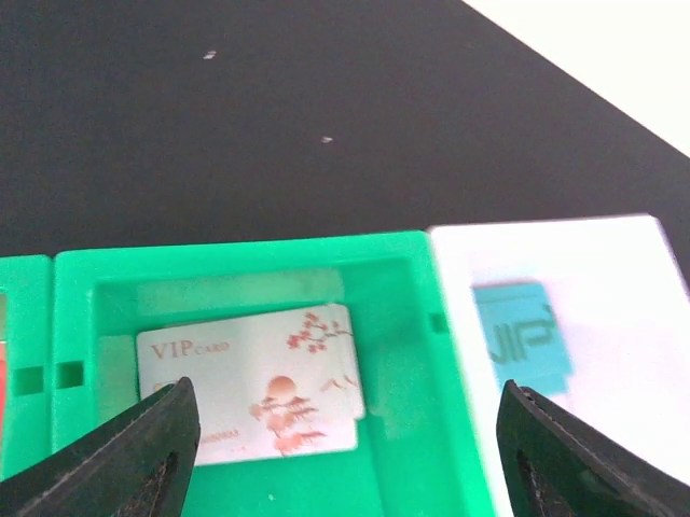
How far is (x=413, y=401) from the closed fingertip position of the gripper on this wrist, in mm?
72

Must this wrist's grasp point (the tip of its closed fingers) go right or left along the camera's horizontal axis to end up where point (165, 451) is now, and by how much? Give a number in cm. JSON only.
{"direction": "left", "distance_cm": 3.4}

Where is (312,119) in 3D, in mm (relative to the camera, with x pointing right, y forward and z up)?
(-21, 260, 88)

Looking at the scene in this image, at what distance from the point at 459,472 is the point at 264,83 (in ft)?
0.77

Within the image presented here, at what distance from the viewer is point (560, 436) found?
0.07 m

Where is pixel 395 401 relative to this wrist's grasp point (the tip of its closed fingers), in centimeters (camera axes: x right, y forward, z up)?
(2.0, 8.2, -2.5)

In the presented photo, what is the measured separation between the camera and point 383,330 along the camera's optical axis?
0.18 meters

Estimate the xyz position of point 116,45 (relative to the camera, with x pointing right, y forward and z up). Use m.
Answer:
(-0.132, 0.242, 0.125)

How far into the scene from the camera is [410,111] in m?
0.28

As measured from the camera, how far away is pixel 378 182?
0.26 meters

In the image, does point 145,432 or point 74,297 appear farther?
point 74,297

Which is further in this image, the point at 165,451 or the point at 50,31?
the point at 50,31

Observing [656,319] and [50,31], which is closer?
[656,319]

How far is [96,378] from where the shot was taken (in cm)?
11.5

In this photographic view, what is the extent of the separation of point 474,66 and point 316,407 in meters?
0.27

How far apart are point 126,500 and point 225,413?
0.12m

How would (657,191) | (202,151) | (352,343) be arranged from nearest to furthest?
1. (352,343)
2. (202,151)
3. (657,191)

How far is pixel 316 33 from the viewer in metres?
0.28

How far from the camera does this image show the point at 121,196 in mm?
213

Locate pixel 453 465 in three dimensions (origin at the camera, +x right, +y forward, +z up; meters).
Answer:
(0.035, 0.135, -0.066)

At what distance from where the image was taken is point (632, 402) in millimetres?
204

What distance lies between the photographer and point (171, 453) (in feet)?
0.27

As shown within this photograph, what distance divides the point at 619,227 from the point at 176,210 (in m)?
0.21

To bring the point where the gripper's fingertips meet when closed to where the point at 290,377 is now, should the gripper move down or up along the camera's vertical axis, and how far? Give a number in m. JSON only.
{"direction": "down", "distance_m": 0.020}

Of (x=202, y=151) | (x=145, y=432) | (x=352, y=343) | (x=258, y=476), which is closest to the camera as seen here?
(x=145, y=432)

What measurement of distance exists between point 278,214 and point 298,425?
11.0cm

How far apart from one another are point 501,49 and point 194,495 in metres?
0.36
